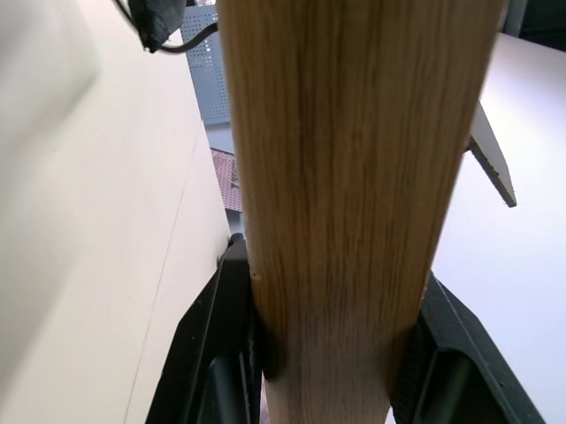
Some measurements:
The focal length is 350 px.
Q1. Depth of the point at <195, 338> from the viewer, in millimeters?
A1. 60 millimeters

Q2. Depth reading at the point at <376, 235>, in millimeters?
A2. 53 millimeters

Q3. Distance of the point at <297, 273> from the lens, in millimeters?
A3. 57 millimeters

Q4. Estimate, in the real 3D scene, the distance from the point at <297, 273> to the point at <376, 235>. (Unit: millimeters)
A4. 14 millimeters

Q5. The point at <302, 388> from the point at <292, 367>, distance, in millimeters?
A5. 8 millimeters

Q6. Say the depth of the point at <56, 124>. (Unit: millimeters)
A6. 225 millimeters

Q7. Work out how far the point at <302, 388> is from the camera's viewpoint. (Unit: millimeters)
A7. 73 millimeters

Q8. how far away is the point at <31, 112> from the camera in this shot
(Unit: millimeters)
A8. 203 millimeters

